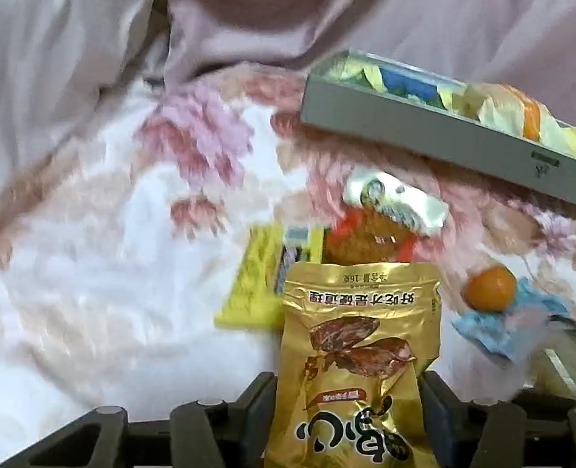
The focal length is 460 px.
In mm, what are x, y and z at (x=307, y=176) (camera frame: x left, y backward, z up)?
(-15, -371, 46)

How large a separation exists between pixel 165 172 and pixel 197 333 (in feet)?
0.502

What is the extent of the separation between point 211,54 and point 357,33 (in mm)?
241

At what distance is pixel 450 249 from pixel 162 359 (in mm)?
233

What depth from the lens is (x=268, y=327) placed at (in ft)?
0.800

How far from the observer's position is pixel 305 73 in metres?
0.559

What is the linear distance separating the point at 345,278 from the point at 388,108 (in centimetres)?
17.7

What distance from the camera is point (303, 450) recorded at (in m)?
0.126

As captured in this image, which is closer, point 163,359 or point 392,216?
point 163,359

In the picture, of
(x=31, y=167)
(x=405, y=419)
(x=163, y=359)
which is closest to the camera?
(x=405, y=419)

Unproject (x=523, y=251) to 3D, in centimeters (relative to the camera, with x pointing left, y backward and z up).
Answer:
(-19.2, -34.6, -1.2)

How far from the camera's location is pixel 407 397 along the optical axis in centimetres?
13.5

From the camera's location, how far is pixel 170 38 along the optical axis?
1.508 feet

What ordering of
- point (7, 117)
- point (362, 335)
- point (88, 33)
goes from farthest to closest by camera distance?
point (88, 33) → point (7, 117) → point (362, 335)

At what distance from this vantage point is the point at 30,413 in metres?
0.161

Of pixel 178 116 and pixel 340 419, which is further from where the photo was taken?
pixel 178 116

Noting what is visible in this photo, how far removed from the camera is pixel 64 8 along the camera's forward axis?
11.31 inches

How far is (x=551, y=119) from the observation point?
1.025 ft

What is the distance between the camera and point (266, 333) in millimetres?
244

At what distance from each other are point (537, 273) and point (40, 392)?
35.6 cm

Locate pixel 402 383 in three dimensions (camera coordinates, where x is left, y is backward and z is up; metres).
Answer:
(-0.036, -0.139, -0.048)

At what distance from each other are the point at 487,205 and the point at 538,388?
210mm

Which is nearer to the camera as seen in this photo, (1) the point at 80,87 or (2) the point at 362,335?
(2) the point at 362,335
